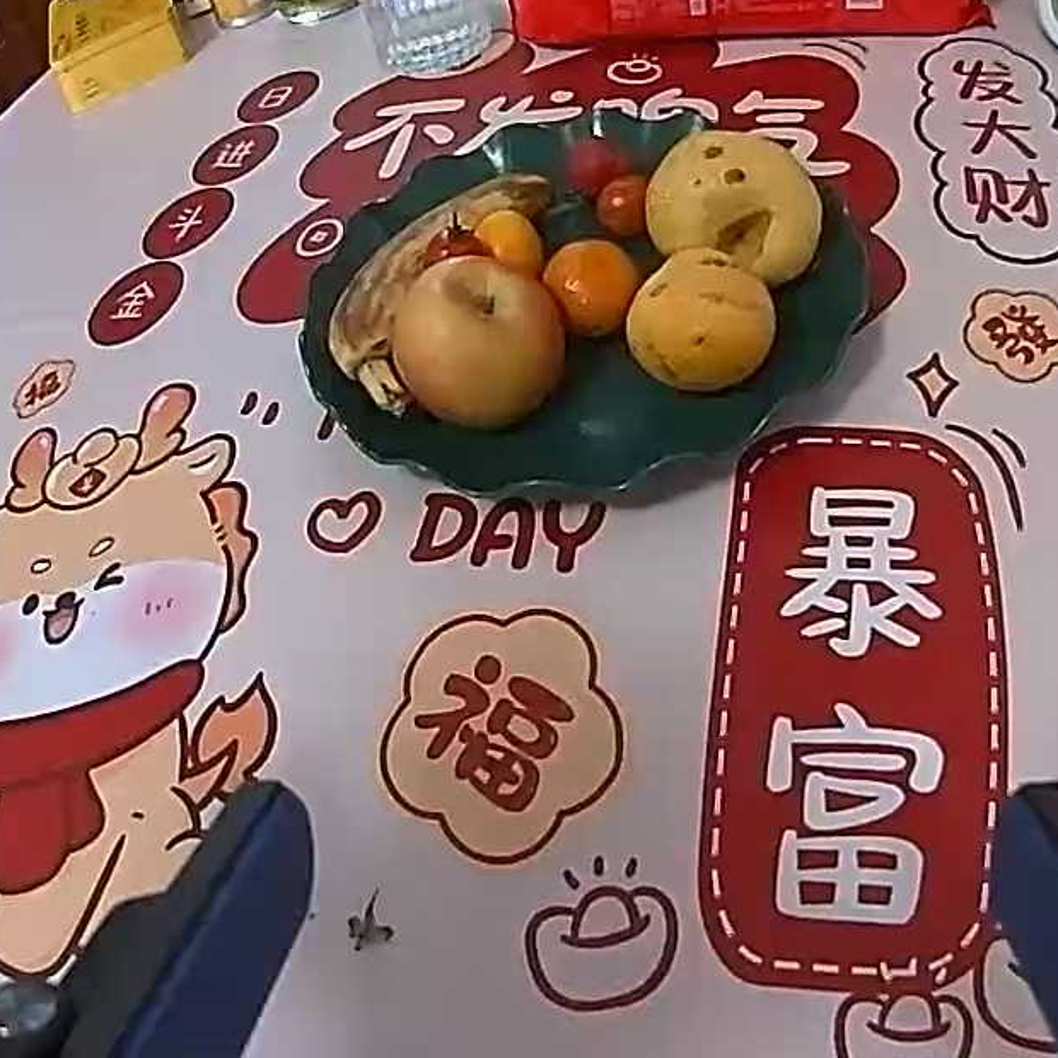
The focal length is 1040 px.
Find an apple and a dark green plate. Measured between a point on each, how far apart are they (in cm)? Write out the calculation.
Apple: pixel (471, 328), depth ≈ 36.7 cm
Dark green plate: pixel (613, 427), depth ≈ 39.8 cm
Difference in the image plane ≈ 6.0 cm
Depth difference = 39.8 − 36.7 = 3.1 cm
Total distance = √(difference in the image plane² + depth difference²) = √(6.0² + 3.1²) = 6.8 cm
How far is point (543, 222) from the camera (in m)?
0.475
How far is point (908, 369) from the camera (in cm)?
41.1
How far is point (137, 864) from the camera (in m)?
0.310
